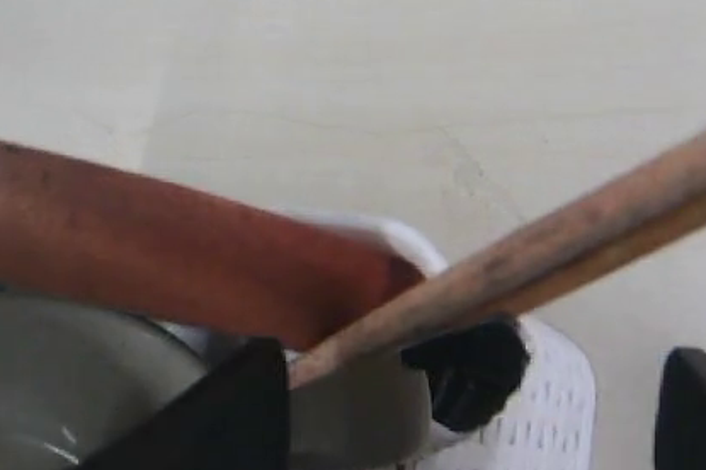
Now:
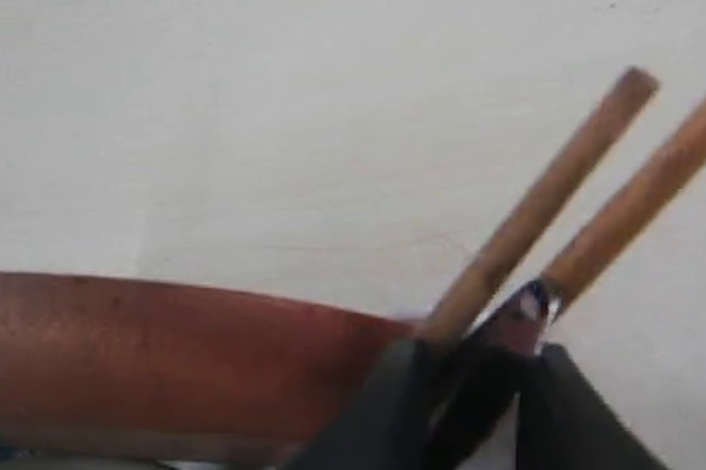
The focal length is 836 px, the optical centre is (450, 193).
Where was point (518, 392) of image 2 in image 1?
on the gripper
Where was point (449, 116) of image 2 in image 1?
[468, 4]
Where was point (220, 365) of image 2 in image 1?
[145, 249]
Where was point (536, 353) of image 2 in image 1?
on the gripper
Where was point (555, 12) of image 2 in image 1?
out of view
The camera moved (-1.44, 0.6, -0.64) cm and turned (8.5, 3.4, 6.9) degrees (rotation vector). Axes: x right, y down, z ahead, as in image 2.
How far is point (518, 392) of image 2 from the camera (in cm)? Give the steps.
Same point in image 1: it moves with the camera, so can't triangulate
Depth by eye ≈ 11.4 cm
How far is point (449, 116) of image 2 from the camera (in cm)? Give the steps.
Same point in image 1: (468, 4)
Lens distortion: small
Corrected for the turn = (468, 4) rotated by (-8.5, -3.4, -6.9) degrees = (404, 133)
Parallax in x = 404 - 449 = -45 px
Pixels from centre = 404 - 450 = -46 px
Depth = (focal length × move right - pixels from centre × move ahead) / parallax = (836 × (-1.44) - (-46) × (-0.64)) / (-45) = (-1203.84 - 29.44) / (-45) = -1233.28 / (-45) = 27.4 cm
